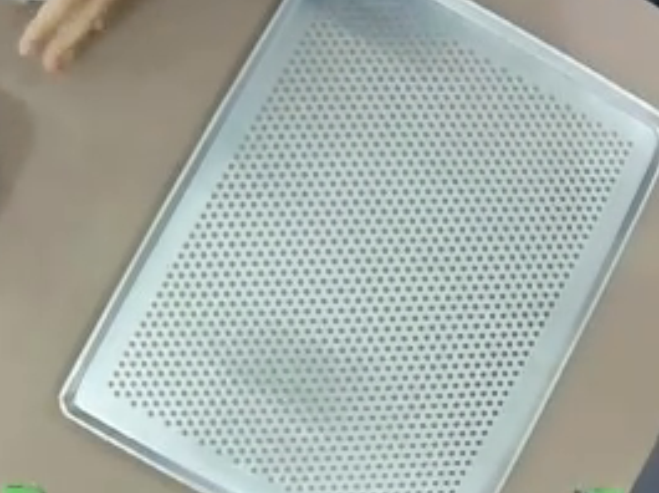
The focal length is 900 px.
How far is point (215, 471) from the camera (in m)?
0.626
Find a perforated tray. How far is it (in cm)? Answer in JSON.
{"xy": [331, 344], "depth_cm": 63.5}
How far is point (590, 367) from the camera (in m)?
0.640
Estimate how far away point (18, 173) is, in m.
0.638
